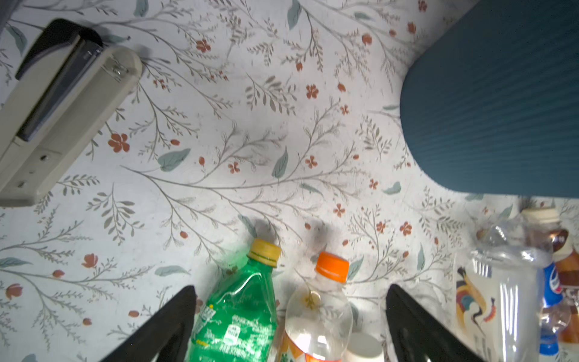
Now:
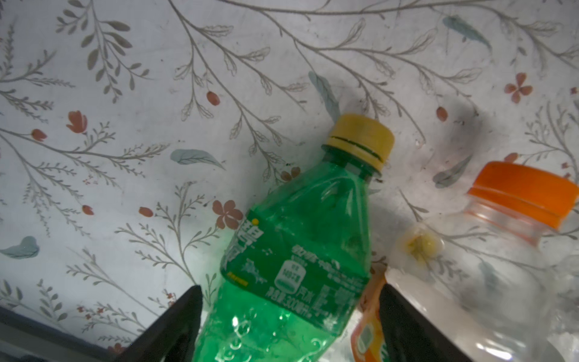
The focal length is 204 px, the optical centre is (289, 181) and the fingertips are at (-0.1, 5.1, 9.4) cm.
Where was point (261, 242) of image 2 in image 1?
[215, 317]
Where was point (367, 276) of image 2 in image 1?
[275, 324]
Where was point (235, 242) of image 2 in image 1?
[199, 321]
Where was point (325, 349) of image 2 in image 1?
out of view
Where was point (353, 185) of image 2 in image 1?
[262, 276]
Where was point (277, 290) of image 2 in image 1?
[225, 344]
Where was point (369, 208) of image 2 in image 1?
[275, 285]
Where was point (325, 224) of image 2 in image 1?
[250, 299]
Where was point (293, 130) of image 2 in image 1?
[232, 245]
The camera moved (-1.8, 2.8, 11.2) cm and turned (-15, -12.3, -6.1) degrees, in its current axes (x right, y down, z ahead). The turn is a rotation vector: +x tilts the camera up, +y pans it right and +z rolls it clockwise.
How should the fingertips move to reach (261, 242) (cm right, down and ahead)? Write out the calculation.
Match in image 1: (215, 317)
Lens distortion: small
Without the rotation = (215, 317) rotated by (15, 12.3, 6.1) degrees = (258, 240)
Shift in x = 258 − 261 = -3 px, too small to triangulate
Depth ≈ 9.2 cm
Right of the camera ≈ -1.3 cm
Down from the camera ≈ 2.6 cm
Offset = (right, down, depth) − fingertips = (-1.3, 2.6, 9.2) − (-0.1, 5.1, 9.4) = (-1.2, -2.5, -0.2) cm
Is that point where the fingertips would close? no
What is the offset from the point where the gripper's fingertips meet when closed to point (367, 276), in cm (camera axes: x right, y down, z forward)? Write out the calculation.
Match in image 1: (275, 324)
Lens distortion: small
Without the rotation = (275, 324) rotated by (15, 12.3, 6.1) degrees = (307, 256)
Shift in x = 307 − 367 = -60 px
Pixels from centre = 307 − 289 = 18 px
Depth = (focal length × move right − pixels from centre × move ahead) ÷ shift = (204 × (-1.8) − 18 × 11.2) ÷ (-60) = (-367.2 − 201.6) ÷ (-60) = -568.8 ÷ (-60) = 9.5 cm
Right of the camera ≈ 3.6 cm
Down from the camera ≈ 4.1 cm
Offset = (right, down, depth) − fingertips = (3.6, 4.1, 9.5) − (-0.1, 5.1, 9.4) = (3.7, -1.0, 0.1) cm
Is that point where the fingertips would close? maybe
